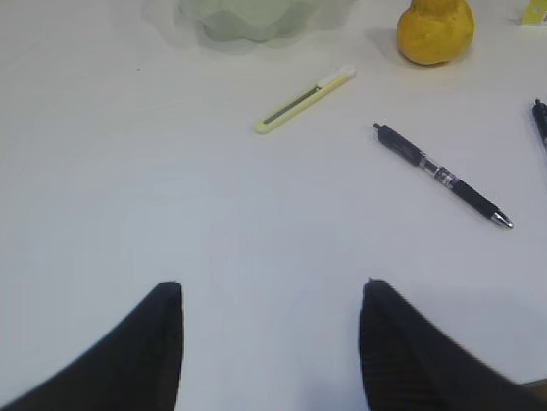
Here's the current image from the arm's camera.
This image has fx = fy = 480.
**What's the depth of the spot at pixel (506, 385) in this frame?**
7.7 centimetres.

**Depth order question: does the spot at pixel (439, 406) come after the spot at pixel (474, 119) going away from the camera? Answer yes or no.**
No.

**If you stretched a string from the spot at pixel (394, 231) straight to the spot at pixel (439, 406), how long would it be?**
32.5 centimetres.

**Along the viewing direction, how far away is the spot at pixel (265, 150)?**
44.4 centimetres.

